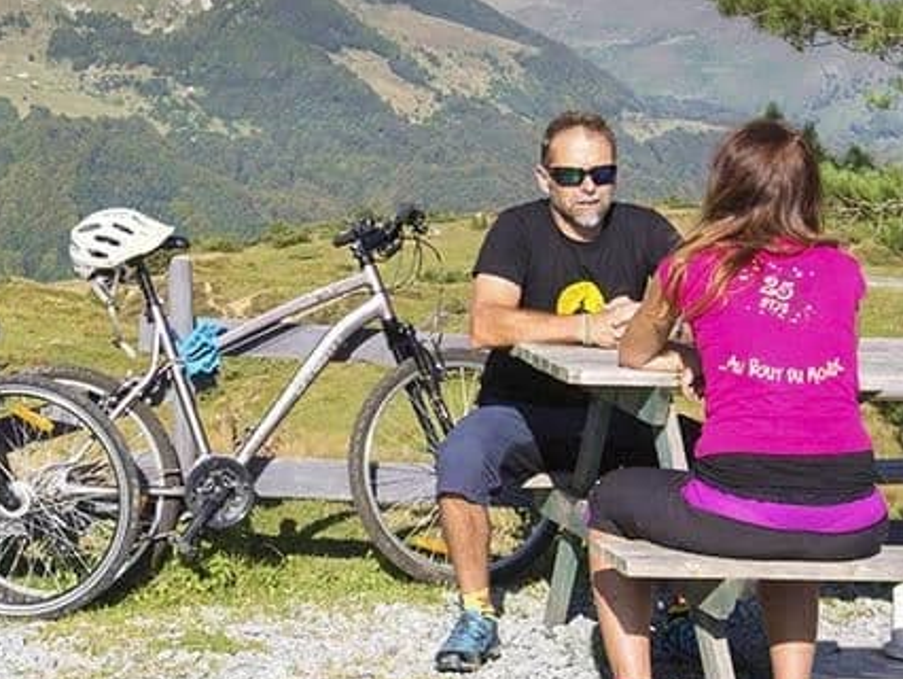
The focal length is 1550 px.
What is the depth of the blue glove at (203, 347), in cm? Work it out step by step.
Endpoints: (203, 317), (203, 383)
Physical size ≈ 31.9 cm
Size in the image = 383 − 317 = 66 px
Distance = focal length × physical size / size in the image = 1550 × 31.9 / 66 = 749.2 cm
